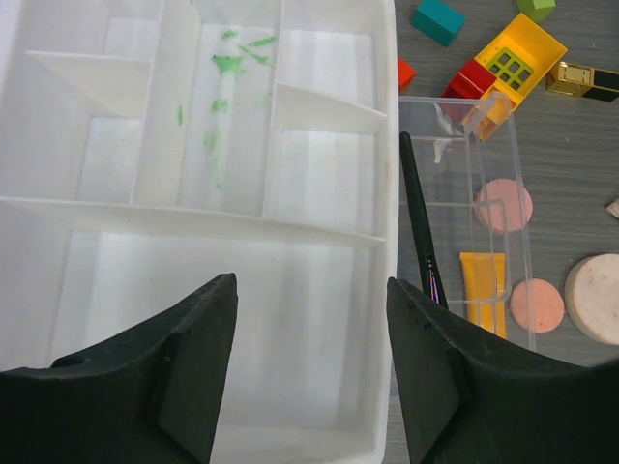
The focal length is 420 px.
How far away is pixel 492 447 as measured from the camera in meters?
0.062

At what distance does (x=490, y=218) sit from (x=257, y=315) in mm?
297

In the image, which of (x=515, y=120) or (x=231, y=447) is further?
(x=515, y=120)

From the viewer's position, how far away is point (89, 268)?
0.676 ft

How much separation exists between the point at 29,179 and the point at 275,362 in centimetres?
13.6

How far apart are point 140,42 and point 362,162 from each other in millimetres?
137

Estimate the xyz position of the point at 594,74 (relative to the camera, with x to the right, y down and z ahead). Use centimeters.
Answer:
(30.7, -16.9, 44.1)

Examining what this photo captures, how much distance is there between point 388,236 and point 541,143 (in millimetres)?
345

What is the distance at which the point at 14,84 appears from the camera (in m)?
0.179

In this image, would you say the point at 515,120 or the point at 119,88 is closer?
the point at 119,88

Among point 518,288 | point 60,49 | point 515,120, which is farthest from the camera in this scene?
point 515,120

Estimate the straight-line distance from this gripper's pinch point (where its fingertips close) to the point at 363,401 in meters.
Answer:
0.070

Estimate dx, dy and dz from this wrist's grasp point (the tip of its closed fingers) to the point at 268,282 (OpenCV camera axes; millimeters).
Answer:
(-20, 6, 56)

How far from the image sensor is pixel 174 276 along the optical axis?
20.6 cm

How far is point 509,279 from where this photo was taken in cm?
40.2

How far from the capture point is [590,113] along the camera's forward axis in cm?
45.2

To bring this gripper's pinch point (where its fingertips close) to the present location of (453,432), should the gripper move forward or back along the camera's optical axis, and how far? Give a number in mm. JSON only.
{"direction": "back", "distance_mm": 73}

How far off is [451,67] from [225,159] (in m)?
0.349

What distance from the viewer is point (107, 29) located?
22.8 centimetres

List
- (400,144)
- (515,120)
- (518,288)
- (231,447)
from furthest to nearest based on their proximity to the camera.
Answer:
(515,120), (518,288), (400,144), (231,447)

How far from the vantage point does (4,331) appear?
0.571ft

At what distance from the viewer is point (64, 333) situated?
0.199 meters

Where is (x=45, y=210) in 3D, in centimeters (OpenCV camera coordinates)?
(-11.4, -0.9, 18.2)

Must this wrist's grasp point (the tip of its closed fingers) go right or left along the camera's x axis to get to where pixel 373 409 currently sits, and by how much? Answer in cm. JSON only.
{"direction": "right", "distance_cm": 2.7}

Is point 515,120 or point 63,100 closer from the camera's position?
point 63,100

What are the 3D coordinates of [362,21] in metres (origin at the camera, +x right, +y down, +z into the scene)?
(0.029, -0.115, 0.227)

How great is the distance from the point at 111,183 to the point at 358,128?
0.130 meters
